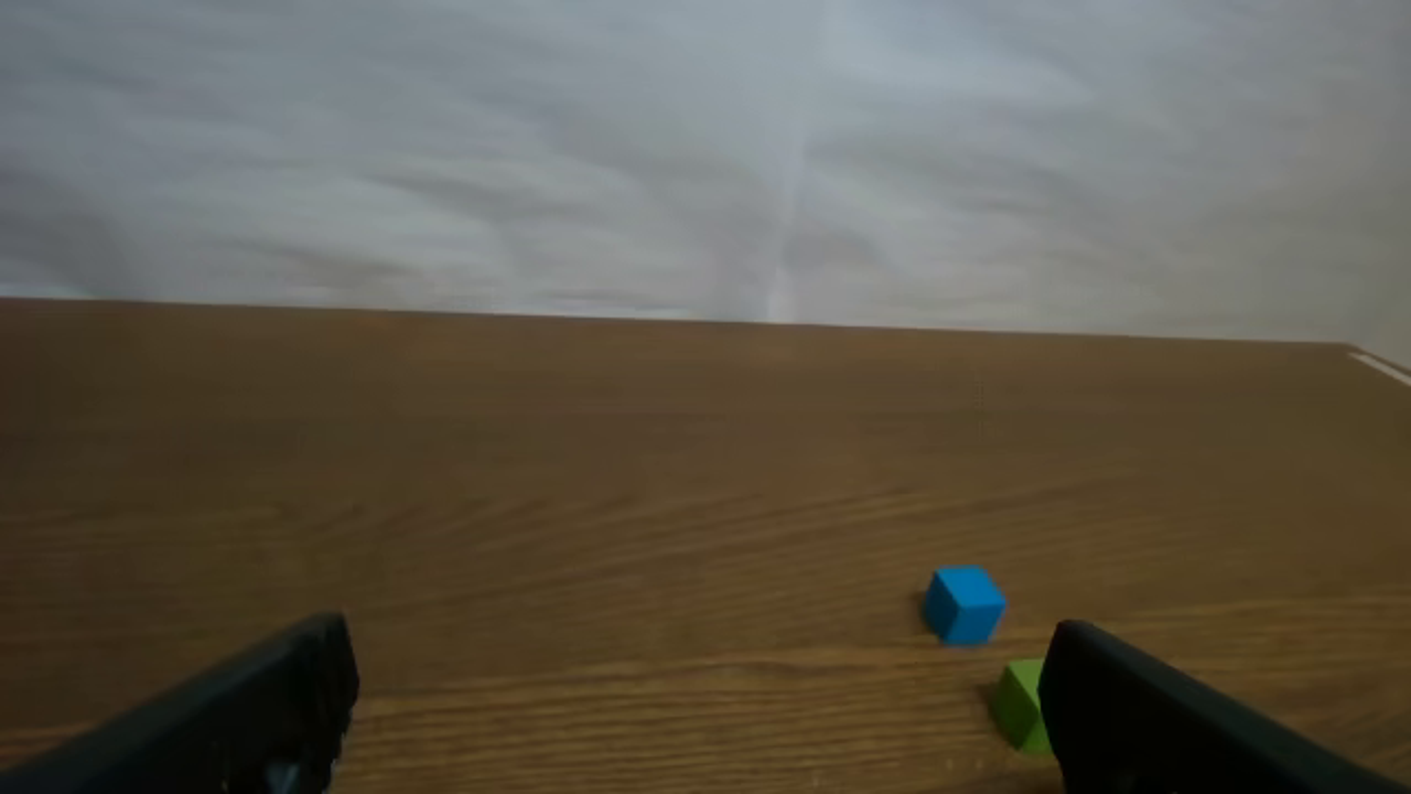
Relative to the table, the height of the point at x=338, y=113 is 15.5 centimeters.
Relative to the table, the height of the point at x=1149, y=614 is 0.0 centimeters.
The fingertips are 18.4 centimeters off the table.
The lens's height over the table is 26.1 centimeters.
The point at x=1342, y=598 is 0.0 centimeters above the table.
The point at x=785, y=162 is 15.0 centimeters above the table.
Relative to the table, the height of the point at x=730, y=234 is 8.4 centimeters.
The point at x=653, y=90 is 19.4 centimeters above the table.
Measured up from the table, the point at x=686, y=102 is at 18.9 centimeters.
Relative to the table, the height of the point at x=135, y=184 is 9.2 centimeters.
